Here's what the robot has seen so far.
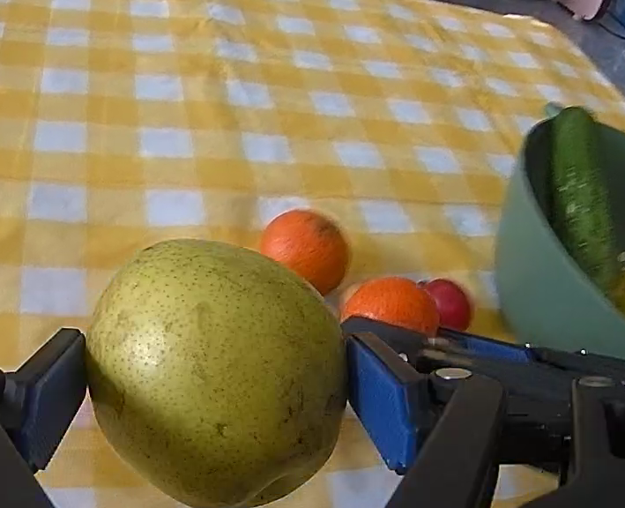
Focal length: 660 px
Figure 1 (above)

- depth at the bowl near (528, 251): 0.313 meters
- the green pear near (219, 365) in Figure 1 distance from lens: 0.124 meters
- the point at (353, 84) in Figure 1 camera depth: 0.494 meters
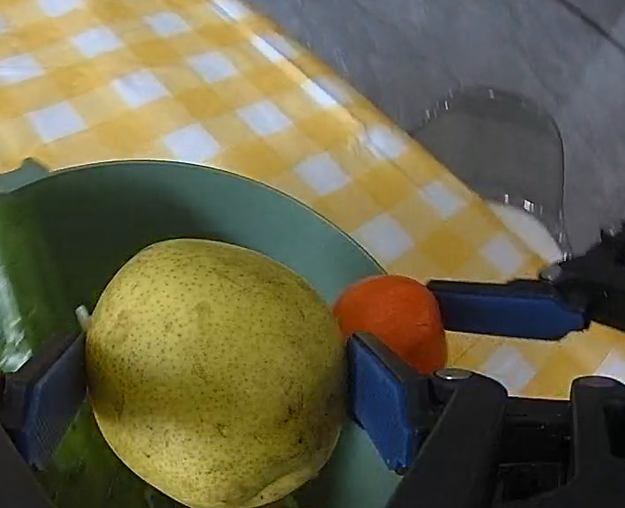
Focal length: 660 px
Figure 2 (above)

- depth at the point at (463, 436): 0.089 meters
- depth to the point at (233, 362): 0.131 meters
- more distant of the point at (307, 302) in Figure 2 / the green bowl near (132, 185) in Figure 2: the green bowl near (132, 185) in Figure 2
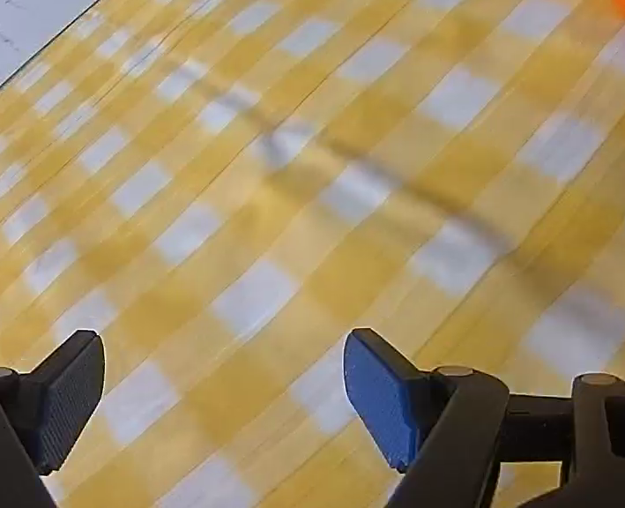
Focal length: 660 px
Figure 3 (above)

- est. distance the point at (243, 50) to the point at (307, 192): 0.134 meters
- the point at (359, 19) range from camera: 0.346 meters
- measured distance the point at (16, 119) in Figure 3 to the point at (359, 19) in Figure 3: 0.271 meters
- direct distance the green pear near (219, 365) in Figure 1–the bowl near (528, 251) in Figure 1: 0.227 meters
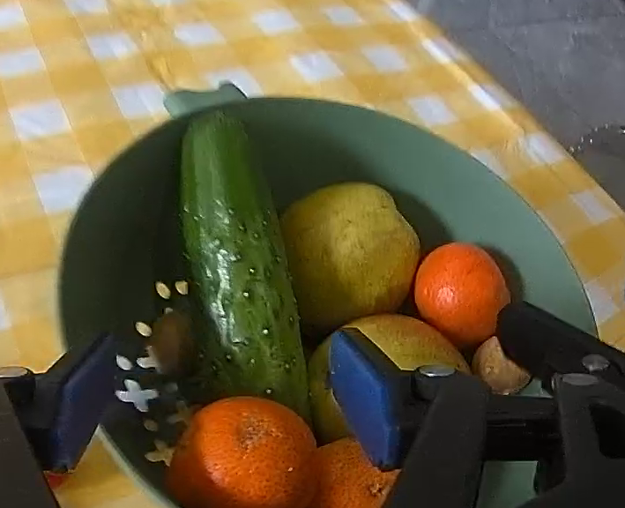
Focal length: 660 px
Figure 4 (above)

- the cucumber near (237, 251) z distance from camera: 0.230 meters
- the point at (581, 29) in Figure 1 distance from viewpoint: 2.088 meters
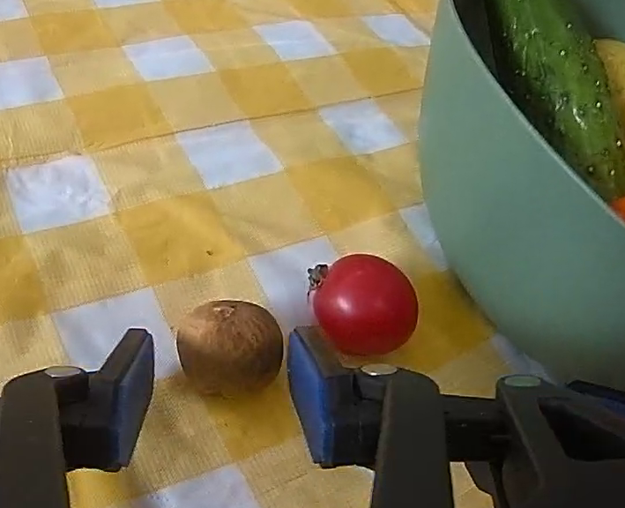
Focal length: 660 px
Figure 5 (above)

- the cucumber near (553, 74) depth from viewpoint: 0.207 meters
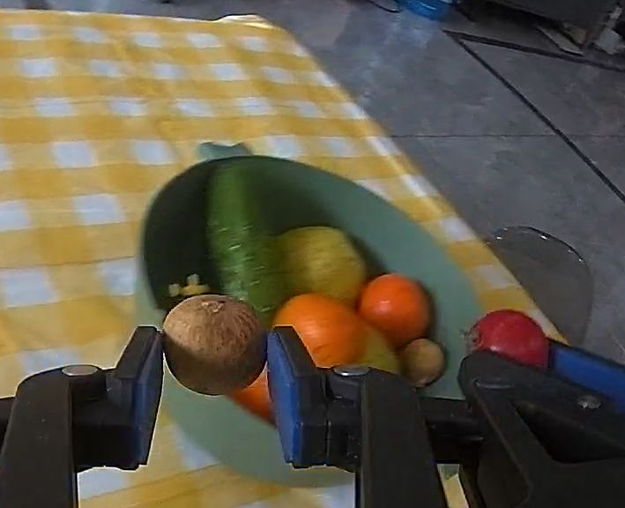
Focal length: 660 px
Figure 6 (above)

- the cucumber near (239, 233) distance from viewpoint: 0.337 meters
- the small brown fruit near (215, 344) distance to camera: 0.140 meters
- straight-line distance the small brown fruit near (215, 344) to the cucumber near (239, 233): 0.201 meters
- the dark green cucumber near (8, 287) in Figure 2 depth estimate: 0.209 meters
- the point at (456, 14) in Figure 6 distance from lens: 2.761 meters
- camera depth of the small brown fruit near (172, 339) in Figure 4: 0.267 meters
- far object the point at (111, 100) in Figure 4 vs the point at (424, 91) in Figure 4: the point at (424, 91) in Figure 4
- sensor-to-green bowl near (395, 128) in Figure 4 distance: 0.288 meters
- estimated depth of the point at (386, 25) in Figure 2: 1.394 meters
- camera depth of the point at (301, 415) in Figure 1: 0.129 meters
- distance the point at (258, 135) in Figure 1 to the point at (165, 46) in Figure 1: 0.112 meters
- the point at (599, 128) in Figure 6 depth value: 2.481 meters
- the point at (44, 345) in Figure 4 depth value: 0.262 meters
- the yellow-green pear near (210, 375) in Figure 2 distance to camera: 0.130 meters
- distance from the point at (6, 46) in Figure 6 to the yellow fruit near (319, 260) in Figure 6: 0.338 meters
